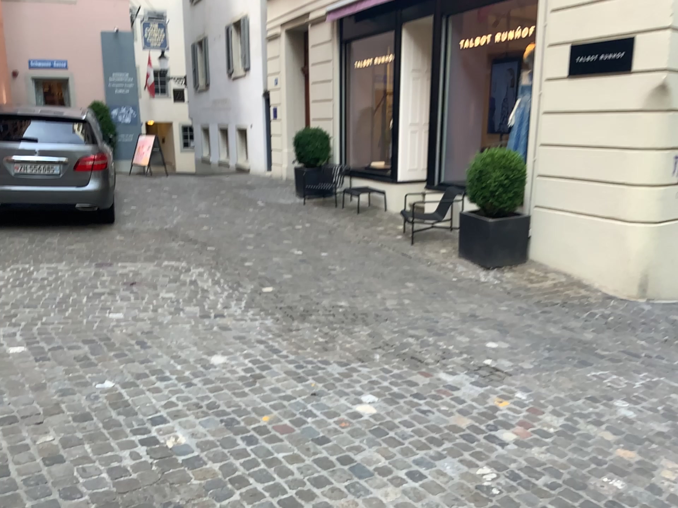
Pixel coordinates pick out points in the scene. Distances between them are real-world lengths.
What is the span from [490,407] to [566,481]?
0.75 meters

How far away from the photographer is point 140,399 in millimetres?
3004

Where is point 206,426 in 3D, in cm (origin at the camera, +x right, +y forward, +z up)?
(-63, 279, -85)

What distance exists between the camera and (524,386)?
3670 mm

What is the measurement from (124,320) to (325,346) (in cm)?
152

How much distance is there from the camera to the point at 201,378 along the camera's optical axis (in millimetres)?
3334

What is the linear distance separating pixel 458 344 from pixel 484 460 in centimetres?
174

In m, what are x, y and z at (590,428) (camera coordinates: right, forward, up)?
(1.43, 3.14, -0.97)

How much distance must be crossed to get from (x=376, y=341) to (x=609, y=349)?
2.02 metres

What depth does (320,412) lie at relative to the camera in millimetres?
3029

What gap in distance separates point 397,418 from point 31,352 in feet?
7.43

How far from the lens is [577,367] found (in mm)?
4121

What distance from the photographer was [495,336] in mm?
4727

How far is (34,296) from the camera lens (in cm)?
465

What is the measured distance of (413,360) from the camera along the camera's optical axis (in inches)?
156

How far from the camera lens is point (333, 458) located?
2596 mm

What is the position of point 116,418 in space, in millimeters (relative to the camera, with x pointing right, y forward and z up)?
(-1067, 2783, -807)

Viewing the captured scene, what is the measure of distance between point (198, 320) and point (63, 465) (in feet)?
6.81
